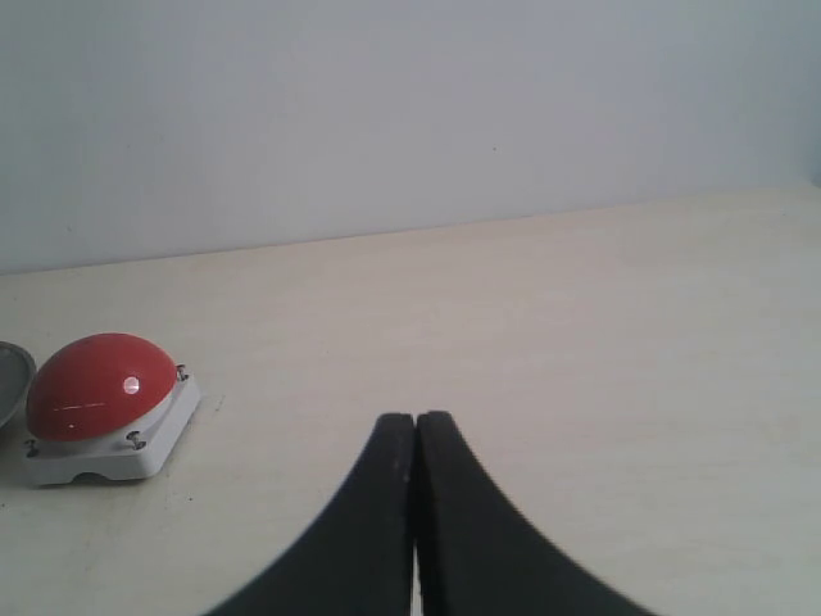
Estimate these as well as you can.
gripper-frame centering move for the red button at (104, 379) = left 18 centimeters and down 12 centimeters
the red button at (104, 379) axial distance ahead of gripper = 25 centimeters
